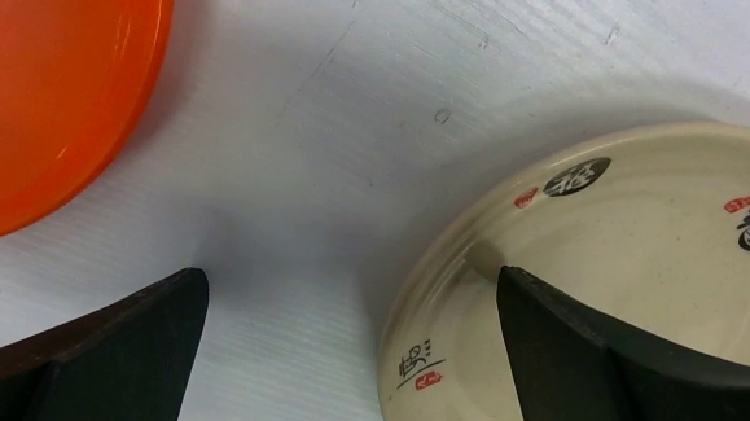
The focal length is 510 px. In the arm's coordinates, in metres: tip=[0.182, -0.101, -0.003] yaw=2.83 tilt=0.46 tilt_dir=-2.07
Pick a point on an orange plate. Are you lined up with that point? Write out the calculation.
Orange plate: pixel (43, 48)
Going straight down, the gripper lands at: (349, 270)
Gap right in the picture ≈ -0.068 m
Gap up in the picture ≈ 0.066 m
Picture right, in the arm's axes = (cos(yaw), sin(yaw)) = (cos(2.83), sin(2.83)) = (-0.952, 0.307)
Picture up, in the arm's axes = (-sin(yaw), cos(yaw)) = (-0.307, -0.952)
Move = gap right × picture right + gap up × picture up = -0.068 × (-0.952, 0.307) + 0.066 × (-0.307, -0.952) = (0.044, -0.084) m
Goal = tip + move = (0.182, -0.101) + (0.044, -0.084) = (0.226, -0.185) m
Length of the move = √(0.044² + (-0.084)²) = 0.095 m
Lined up (within 0.02 m)? 0.095 ≥ 0.02, so no
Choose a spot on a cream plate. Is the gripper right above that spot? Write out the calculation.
Cream plate: pixel (599, 215)
Going straight down, the gripper lands at: (349, 270)
Gap right in the picture ≈ 0.071 m
Gap up in the picture ≈ 0.018 m
Picture right, in the arm's axes = (cos(yaw), sin(yaw)) = (cos(2.83), sin(2.83)) = (-0.952, 0.307)
Picture up, in the arm's axes = (-sin(yaw), cos(yaw)) = (-0.307, -0.952)
Move = gap right × picture right + gap up × picture up = 0.071 × (-0.952, 0.307) + 0.018 × (-0.307, -0.952) = (-0.073, 0.005) m
Goal = tip + move = (0.182, -0.101) + (-0.073, 0.005) = (0.109, -0.096) m
Length of the move = √((-0.073)² + 0.005²) = 0.073 m
Lined up (within 0.02 m)? 0.073 ≥ 0.02, so no
